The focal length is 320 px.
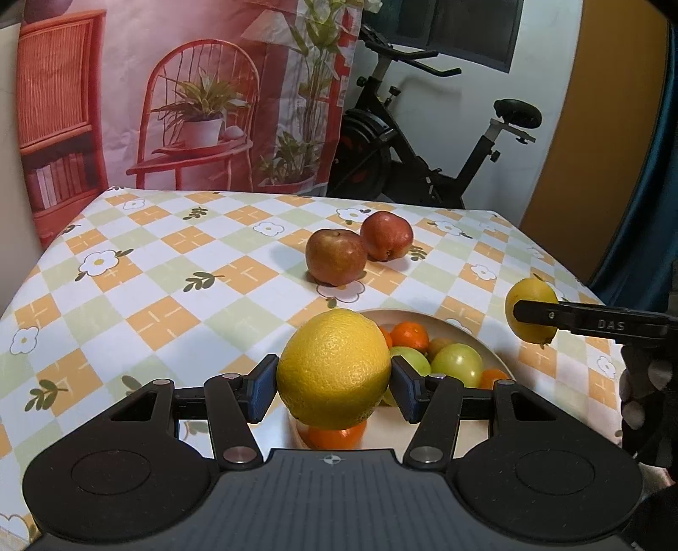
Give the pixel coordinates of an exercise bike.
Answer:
[432, 165]

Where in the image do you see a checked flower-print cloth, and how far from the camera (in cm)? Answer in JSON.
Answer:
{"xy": [161, 271], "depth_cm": 32.4}

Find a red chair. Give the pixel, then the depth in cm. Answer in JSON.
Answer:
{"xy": [199, 123], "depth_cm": 77.3}

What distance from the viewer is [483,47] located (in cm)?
113.7

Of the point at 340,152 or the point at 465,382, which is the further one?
the point at 340,152

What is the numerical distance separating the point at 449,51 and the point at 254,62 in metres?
1.13

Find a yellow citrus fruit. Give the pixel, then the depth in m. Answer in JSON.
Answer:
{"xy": [334, 373], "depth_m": 0.125}

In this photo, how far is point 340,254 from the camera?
32.1 centimetres

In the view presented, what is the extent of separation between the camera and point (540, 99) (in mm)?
1049

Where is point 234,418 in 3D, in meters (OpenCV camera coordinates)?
(-0.026, 0.034, 0.075)

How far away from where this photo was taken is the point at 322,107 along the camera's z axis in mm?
1163

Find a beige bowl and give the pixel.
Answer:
[487, 347]

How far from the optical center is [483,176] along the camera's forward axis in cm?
139.5

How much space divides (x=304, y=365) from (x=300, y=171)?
126.1 centimetres

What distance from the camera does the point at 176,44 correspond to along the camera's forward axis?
0.56 m

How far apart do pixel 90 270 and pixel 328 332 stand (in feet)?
1.09

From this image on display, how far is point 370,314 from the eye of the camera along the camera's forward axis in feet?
0.94

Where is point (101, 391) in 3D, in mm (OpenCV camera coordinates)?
(-185, 84, 193)

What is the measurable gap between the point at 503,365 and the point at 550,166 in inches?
32.87

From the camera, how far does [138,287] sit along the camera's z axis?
29.6cm

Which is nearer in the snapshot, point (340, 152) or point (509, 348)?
point (509, 348)

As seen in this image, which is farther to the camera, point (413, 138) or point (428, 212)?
point (413, 138)
